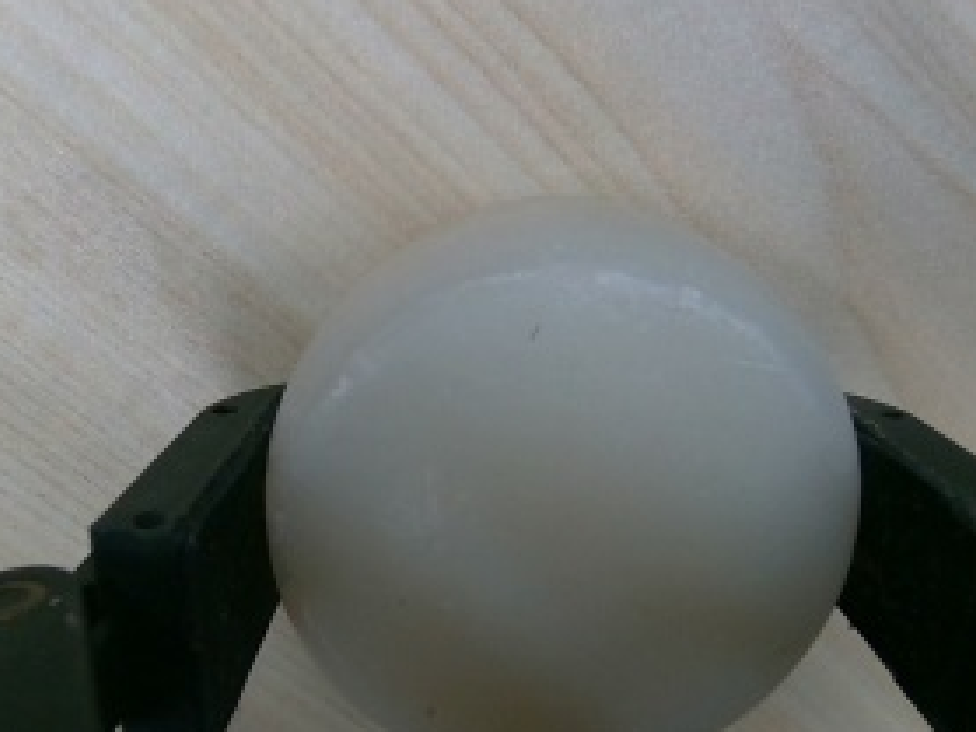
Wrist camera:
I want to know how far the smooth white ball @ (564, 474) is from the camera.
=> I'd say 7 centimetres.
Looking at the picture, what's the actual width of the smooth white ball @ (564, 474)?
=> Around 6 centimetres across.
